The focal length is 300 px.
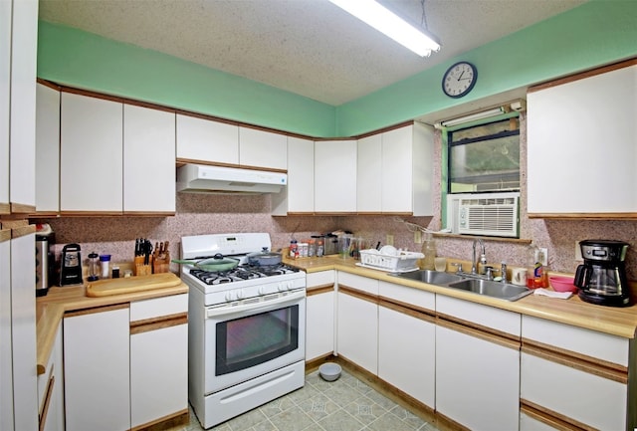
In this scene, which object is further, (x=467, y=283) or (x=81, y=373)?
(x=467, y=283)

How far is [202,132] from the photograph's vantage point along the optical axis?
2410 millimetres

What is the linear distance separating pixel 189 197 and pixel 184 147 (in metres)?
0.49

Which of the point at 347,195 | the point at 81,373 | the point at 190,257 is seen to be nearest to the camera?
the point at 81,373

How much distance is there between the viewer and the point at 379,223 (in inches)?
127

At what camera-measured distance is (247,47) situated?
221 cm

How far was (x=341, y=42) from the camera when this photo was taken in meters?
2.13

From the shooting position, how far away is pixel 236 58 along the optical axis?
7.79ft

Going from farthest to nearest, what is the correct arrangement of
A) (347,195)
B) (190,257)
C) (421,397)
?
(347,195) → (190,257) → (421,397)

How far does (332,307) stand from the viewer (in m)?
2.70

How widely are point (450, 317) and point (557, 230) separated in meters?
0.95

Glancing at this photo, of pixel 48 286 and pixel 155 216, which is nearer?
pixel 48 286

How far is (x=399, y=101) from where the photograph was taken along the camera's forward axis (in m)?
2.73

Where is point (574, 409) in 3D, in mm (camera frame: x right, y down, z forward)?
(1199, 908, 1427)

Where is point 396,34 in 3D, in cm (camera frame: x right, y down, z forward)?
(40, -93, 156)

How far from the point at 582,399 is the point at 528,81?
1.78m

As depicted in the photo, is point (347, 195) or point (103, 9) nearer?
point (103, 9)

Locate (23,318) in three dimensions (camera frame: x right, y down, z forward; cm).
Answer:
(-67, 23, 70)

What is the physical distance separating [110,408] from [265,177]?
5.93 ft

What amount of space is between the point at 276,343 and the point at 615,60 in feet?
8.81

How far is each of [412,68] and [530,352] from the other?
214 centimetres

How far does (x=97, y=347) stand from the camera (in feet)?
5.66

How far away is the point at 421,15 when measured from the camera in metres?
1.82
